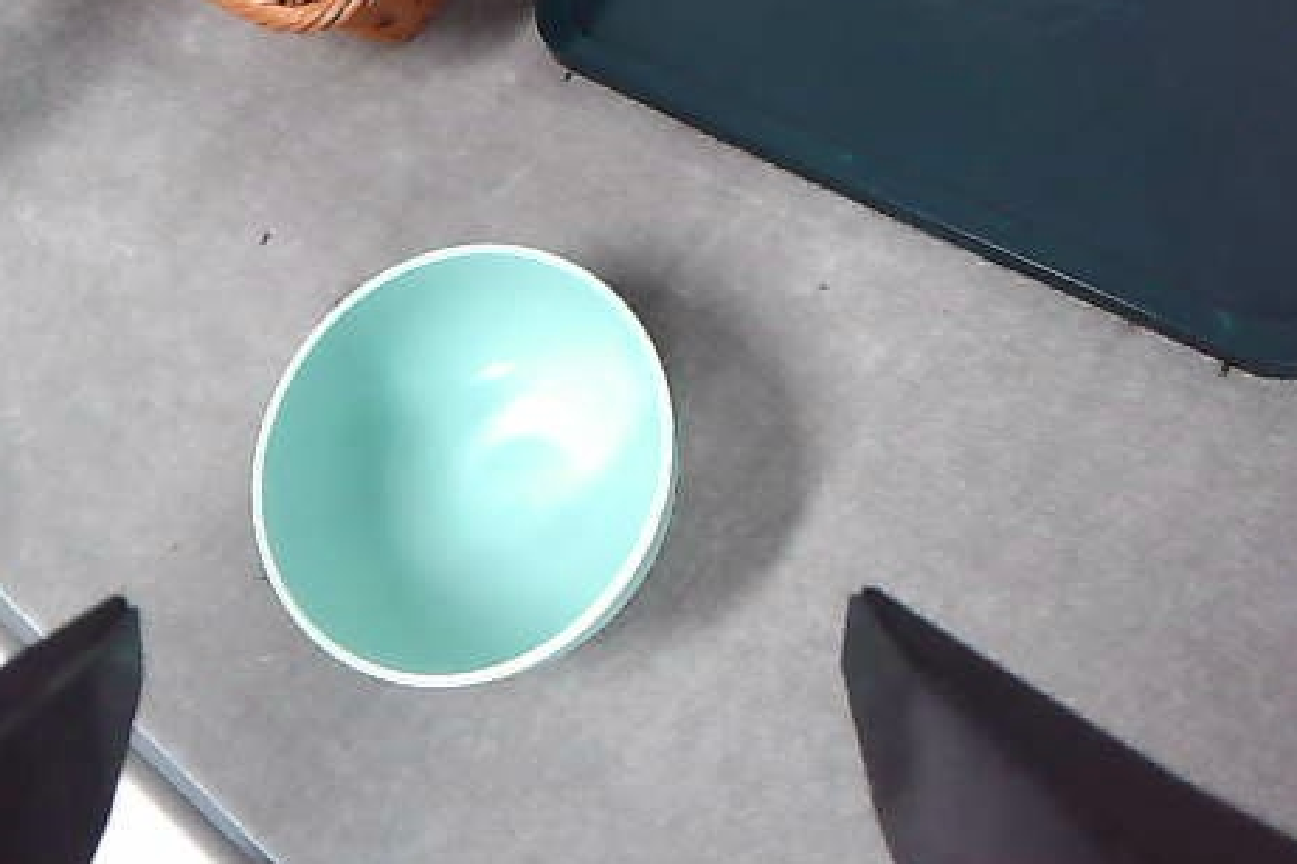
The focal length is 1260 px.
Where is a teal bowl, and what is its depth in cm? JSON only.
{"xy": [465, 440], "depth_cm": 38.7}
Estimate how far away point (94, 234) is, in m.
0.485
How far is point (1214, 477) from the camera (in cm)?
31.4
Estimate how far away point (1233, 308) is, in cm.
32.2
